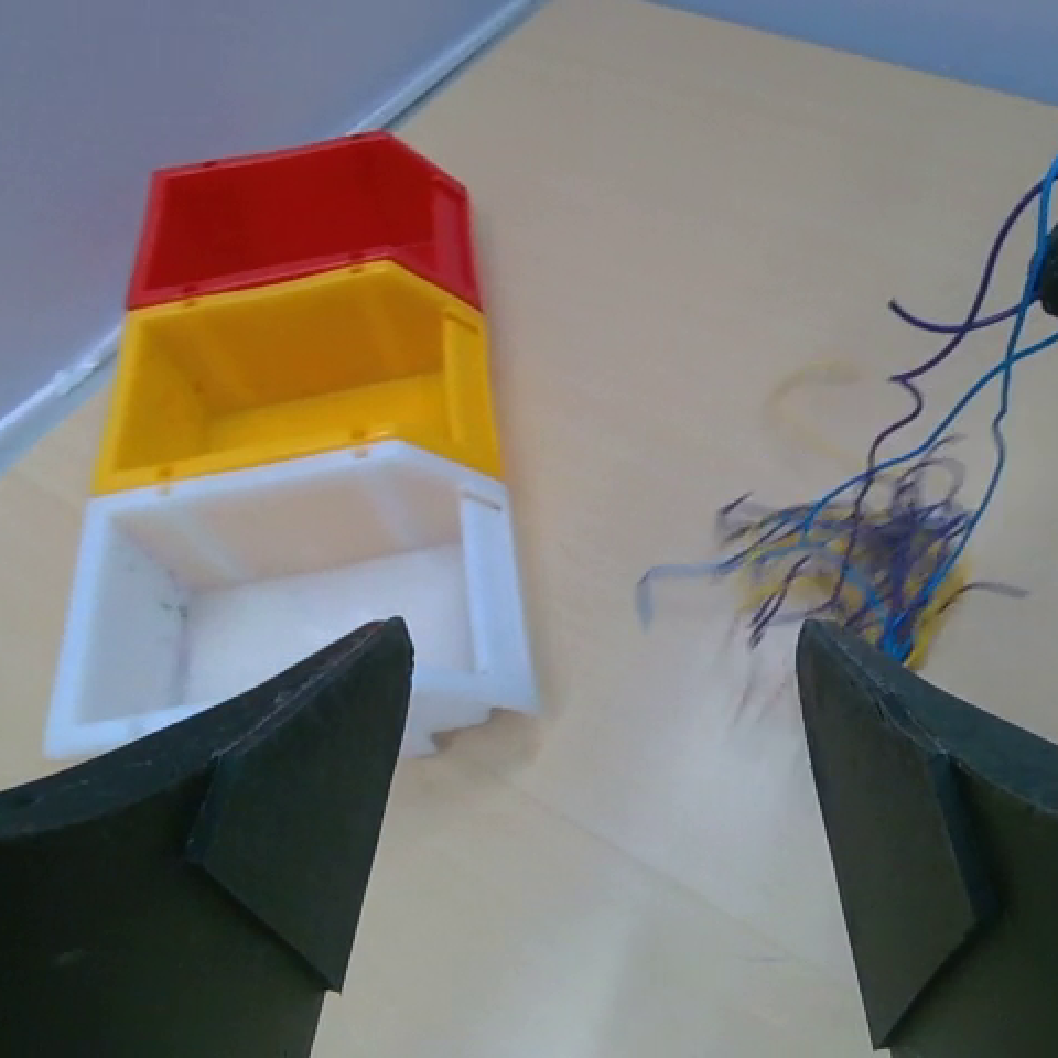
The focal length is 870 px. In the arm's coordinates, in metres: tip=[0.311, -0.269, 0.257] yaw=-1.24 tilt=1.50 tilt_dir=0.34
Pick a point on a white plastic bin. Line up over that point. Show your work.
White plastic bin: pixel (219, 578)
Going straight down, the gripper lands at: (671, 920)
Offset right in the image: about -0.217 m
Offset up in the image: about 0.155 m
Image right, in the arm's axes = (cos(yaw), sin(yaw)) = (cos(-1.24), sin(-1.24)) = (0.325, -0.946)
Image up, in the arm's axes = (-sin(yaw), cos(yaw)) = (0.946, 0.325)
Move = offset right * image right + offset up * image up = -0.217 * (0.325, -0.946) + 0.155 * (0.946, 0.325) = (0.076, 0.256) m
New position = tip + move = (0.311, -0.269) + (0.076, 0.256) = (0.387, -0.013) m
Length of the move = sqrt(0.076^2 + 0.256^2) = 0.267 m
Lined up to begin with (within 0.02 m)? 0.267 >= 0.02, so no
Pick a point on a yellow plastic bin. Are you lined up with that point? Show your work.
Yellow plastic bin: pixel (355, 353)
Going straight down, the gripper lands at: (671, 920)
Offset right in the image: about -0.164 m
Offset up in the image: about 0.287 m
Image right, in the arm's axes = (cos(yaw), sin(yaw)) = (cos(-1.24), sin(-1.24)) = (0.325, -0.946)
Image up, in the arm's axes = (-sin(yaw), cos(yaw)) = (0.946, 0.325)
Move = offset right * image right + offset up * image up = -0.164 * (0.325, -0.946) + 0.287 * (0.946, 0.325) = (0.218, 0.248) m
New position = tip + move = (0.311, -0.269) + (0.218, 0.248) = (0.529, -0.021) m
Length of the move = sqrt(0.218^2 + 0.248^2) = 0.330 m
Lined up (within 0.02 m)? 0.330 >= 0.02, so no
